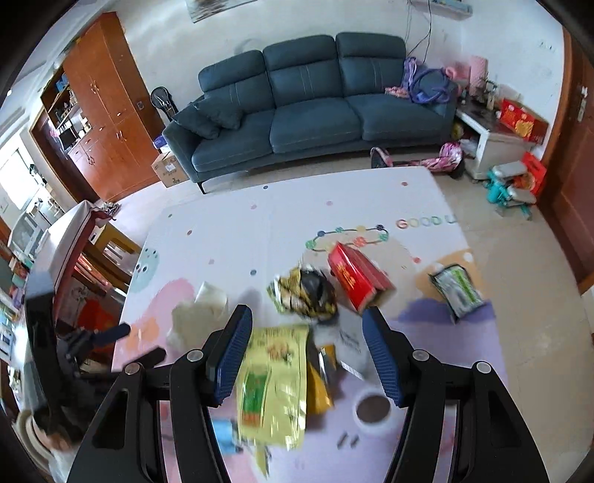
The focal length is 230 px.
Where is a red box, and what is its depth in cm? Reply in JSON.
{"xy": [355, 275], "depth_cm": 31.9}
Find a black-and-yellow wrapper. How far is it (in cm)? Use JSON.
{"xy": [308, 294], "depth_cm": 29.0}
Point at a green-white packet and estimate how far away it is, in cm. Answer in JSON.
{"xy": [460, 289], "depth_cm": 30.1}
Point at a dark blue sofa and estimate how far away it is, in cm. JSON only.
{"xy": [308, 100], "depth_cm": 162.1}
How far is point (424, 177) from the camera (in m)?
0.461
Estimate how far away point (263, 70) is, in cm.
143.5
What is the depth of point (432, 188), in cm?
43.9
